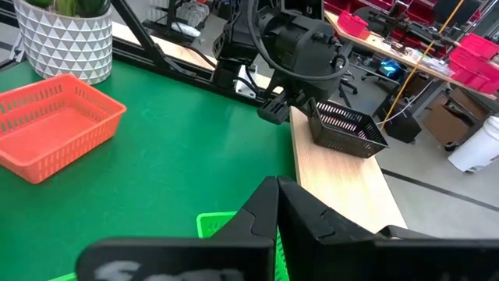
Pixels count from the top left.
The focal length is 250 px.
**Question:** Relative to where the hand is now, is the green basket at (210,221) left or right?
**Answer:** left

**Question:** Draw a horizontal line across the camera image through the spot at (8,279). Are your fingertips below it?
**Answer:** no

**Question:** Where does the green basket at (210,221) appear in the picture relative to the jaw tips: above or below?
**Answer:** below

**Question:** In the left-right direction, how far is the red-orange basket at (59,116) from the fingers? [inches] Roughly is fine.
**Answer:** 12in left

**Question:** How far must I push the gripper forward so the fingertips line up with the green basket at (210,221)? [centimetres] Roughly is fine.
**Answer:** 15cm

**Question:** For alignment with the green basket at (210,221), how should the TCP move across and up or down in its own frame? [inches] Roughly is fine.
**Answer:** 2in left and 5in down

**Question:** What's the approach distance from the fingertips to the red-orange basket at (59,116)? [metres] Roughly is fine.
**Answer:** 0.28m

